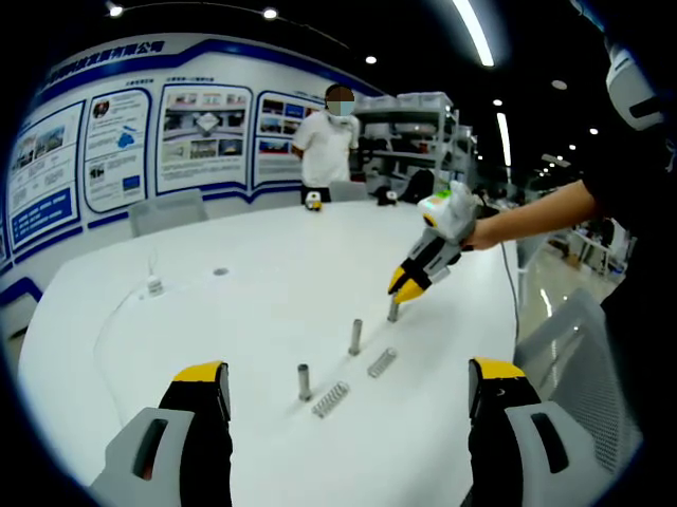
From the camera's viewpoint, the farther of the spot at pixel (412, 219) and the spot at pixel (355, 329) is the spot at pixel (412, 219).
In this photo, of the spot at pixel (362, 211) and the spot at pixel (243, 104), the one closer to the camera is the spot at pixel (362, 211).
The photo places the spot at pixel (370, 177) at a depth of 2.70 meters.
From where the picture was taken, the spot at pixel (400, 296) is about 0.34 meters away.
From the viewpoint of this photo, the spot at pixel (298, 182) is 2.61 meters away.
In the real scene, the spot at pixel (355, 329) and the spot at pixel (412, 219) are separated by 1.04 meters, point to point.
